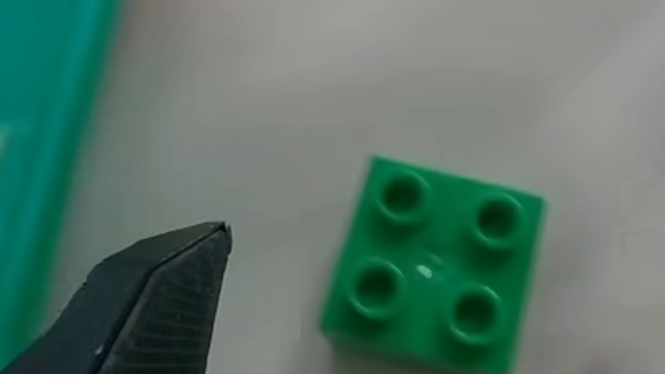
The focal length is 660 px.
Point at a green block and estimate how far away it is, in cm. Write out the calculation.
Position in the image: (434, 267)
Edges: (411, 362), (455, 175)
Apparent span = sqrt((455 - 411)^2 + (362 - 175)^2) = 192 px
Physical span: about 3.3 cm
Depth = focal length * physical span / apparent span = 660 * 3.3 / 192 = 11.3 cm
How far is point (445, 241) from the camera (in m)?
0.114
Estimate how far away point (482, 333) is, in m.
0.108
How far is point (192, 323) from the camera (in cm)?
8.4
